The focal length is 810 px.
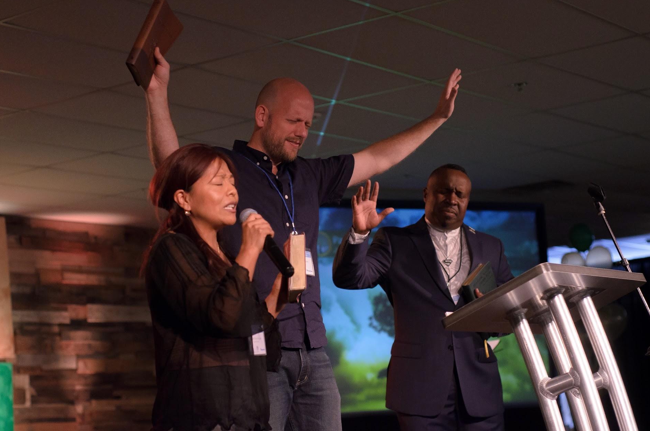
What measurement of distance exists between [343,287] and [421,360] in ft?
1.40

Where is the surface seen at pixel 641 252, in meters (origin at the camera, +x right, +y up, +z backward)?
(4.63, -0.54, -11.85)

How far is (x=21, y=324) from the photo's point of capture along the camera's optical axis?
7.98 metres

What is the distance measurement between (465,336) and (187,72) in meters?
2.22

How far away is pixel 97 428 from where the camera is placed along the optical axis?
8511mm

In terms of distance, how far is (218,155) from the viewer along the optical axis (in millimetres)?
1858

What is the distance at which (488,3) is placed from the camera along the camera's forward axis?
12.1 ft

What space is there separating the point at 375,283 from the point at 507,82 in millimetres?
2180

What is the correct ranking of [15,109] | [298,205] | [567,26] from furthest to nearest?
[15,109], [567,26], [298,205]

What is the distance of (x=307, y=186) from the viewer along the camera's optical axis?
2.39m

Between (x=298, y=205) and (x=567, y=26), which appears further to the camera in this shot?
(x=567, y=26)

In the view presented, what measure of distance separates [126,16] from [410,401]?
6.82 ft

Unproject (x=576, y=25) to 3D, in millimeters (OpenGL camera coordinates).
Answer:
(1248, 939, -4018)

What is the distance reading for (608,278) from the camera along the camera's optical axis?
1691mm

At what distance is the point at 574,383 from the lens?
1.70 meters

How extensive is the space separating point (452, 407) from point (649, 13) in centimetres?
222

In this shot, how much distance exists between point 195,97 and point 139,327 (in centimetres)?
478

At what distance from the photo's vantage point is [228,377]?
1.68 meters

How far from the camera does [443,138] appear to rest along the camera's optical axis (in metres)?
6.00

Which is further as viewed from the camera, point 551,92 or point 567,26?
point 551,92

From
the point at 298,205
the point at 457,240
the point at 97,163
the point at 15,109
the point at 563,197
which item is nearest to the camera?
the point at 298,205

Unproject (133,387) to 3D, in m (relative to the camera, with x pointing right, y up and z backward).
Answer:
(-2.10, -1.89, -8.89)
